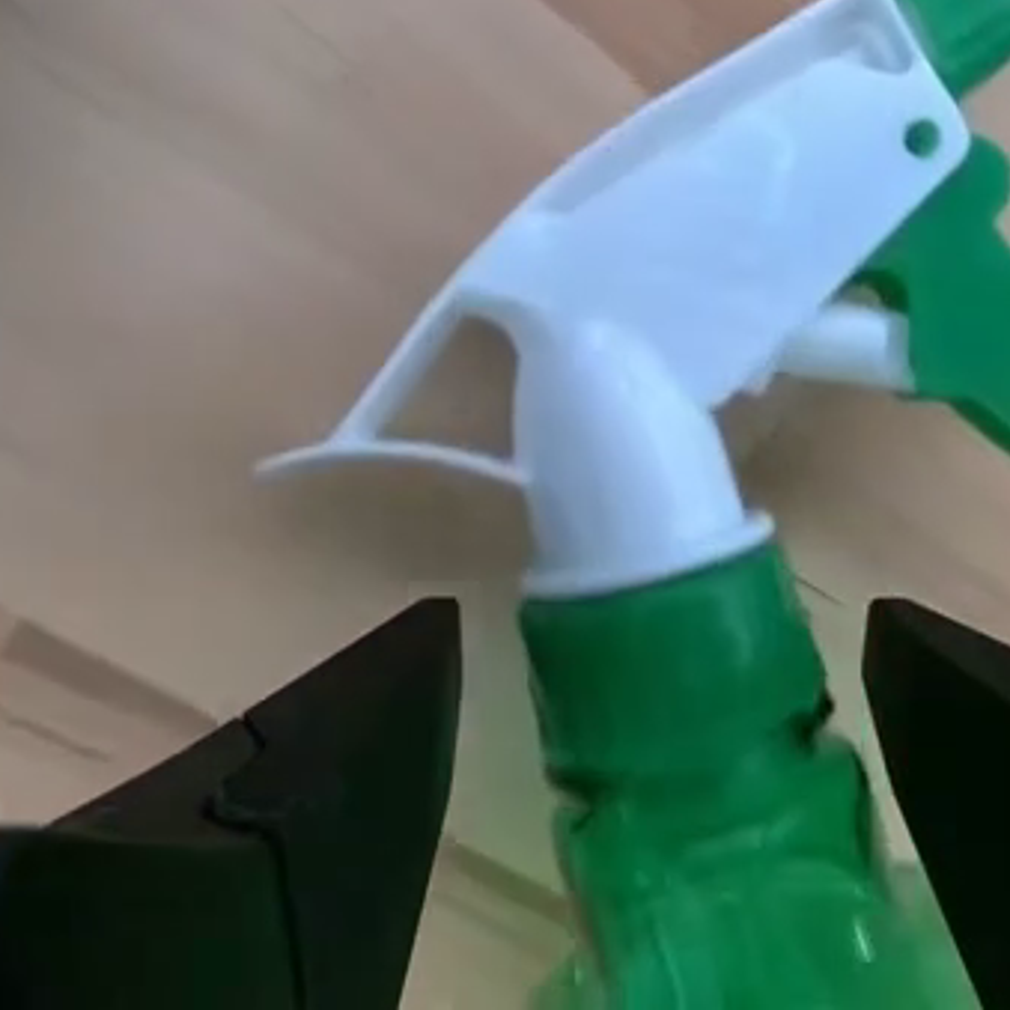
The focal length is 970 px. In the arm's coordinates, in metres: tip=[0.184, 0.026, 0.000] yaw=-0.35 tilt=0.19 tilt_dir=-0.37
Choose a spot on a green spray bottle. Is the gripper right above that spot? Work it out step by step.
Green spray bottle: pixel (710, 740)
Spot straight below the gripper: (672, 651)
Offset right in the picture ≈ -0.002 m
Offset up in the picture ≈ 0.002 m
Picture right, in the arm's axes = (cos(yaw), sin(yaw)) = (cos(-0.35), sin(-0.35)) = (0.939, -0.343)
Picture up, in the arm's axes = (-sin(yaw), cos(yaw)) = (0.343, 0.939)
Move = offset right * picture right + offset up * picture up = -0.002 * (0.939, -0.343) + 0.002 * (0.343, 0.939) = (-0.001, 0.003) m
Target = tip + move = (0.184, 0.026) + (-0.001, 0.003) = (0.183, 0.029) m
Length of the move = sqrt((-0.001)^2 + 0.003^2) = 0.003 m
Lined up (within 0.02 m)? 0.003 < 0.02, so yes
